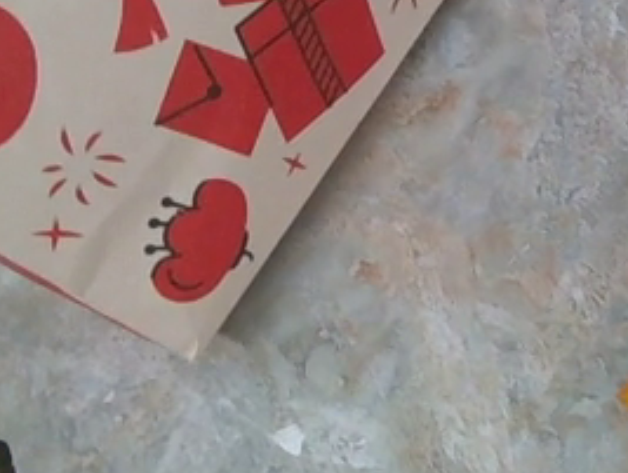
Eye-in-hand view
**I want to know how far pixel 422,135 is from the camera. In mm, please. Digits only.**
303

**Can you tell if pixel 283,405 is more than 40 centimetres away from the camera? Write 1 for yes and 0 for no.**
0

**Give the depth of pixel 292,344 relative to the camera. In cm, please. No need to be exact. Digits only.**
30

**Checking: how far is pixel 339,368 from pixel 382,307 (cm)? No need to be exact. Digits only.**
2

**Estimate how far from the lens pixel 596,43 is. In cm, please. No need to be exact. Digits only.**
28

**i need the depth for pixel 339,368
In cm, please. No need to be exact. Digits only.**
29

